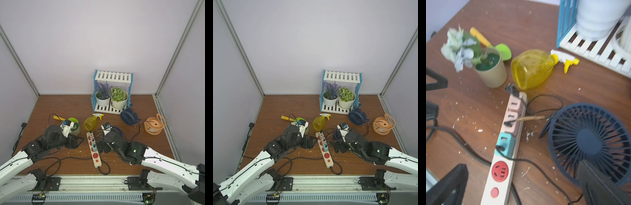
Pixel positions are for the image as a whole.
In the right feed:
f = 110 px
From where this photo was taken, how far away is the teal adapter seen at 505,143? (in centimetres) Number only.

21.1

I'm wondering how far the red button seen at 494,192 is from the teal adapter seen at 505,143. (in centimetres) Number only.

9.4

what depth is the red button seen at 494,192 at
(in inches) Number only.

8.5

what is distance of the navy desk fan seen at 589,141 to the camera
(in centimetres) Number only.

18.7

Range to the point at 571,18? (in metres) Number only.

0.377

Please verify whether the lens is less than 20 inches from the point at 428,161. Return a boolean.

true

